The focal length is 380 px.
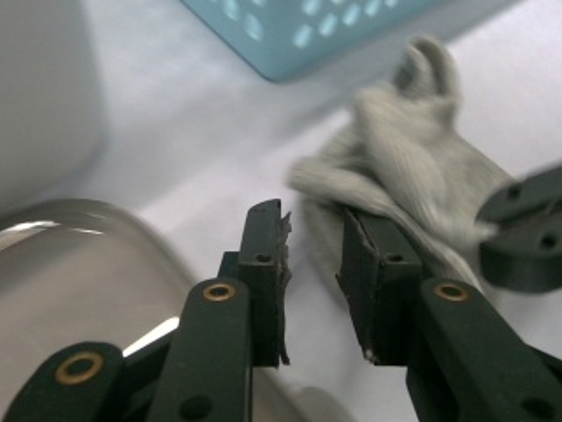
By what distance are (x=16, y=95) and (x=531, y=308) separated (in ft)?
0.573

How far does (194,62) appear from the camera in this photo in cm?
17.0

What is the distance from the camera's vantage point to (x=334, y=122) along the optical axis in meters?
0.167

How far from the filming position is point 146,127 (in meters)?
0.149

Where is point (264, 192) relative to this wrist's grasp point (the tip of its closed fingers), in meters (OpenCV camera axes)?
(-0.014, -0.014, 0.030)

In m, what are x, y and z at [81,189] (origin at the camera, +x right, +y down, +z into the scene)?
(-0.070, -0.008, 0.131)

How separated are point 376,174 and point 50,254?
0.100 meters

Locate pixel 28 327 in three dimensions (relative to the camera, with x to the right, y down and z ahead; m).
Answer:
(-0.071, 0.033, 0.106)

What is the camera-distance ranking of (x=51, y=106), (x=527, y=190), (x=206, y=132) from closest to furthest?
(x=527, y=190) < (x=51, y=106) < (x=206, y=132)

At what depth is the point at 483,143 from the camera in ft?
0.579

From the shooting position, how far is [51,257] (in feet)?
0.380

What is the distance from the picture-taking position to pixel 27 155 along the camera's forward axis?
0.353 feet

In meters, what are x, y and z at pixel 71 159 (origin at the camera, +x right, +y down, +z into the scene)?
(-0.069, -0.017, 0.123)

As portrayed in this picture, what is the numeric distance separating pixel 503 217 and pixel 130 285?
102mm

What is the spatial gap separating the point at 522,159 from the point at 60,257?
192 millimetres

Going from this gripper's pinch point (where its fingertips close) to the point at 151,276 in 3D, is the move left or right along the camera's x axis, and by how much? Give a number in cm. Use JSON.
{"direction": "left", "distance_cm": 4.8}

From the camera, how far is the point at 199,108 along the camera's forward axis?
158 millimetres

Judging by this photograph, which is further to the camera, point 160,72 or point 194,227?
point 160,72

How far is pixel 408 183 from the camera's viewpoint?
0.268 feet

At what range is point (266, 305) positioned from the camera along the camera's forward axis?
2.55 inches

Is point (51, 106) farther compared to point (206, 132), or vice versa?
point (206, 132)

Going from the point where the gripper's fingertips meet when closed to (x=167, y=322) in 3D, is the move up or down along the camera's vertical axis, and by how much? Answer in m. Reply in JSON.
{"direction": "down", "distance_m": 0.026}

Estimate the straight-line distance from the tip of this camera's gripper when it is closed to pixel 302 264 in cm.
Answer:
2.1

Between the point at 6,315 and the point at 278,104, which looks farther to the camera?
the point at 278,104

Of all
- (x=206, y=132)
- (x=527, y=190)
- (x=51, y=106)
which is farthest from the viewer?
(x=206, y=132)

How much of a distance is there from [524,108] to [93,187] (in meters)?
0.203

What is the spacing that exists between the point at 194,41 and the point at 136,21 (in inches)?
1.15
